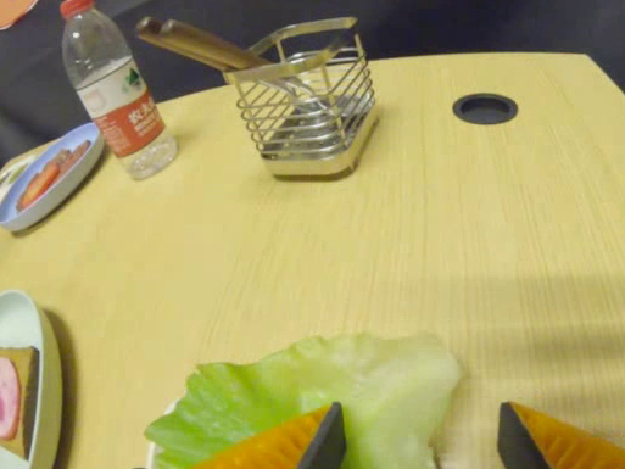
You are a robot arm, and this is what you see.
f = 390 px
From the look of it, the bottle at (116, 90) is 310 mm from the camera.
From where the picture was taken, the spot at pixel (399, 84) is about 383 mm away.
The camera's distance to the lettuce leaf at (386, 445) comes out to 128 mm.
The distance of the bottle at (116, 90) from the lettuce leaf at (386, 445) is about 372 mm.
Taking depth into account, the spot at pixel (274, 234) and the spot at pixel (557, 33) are 557 mm apart.
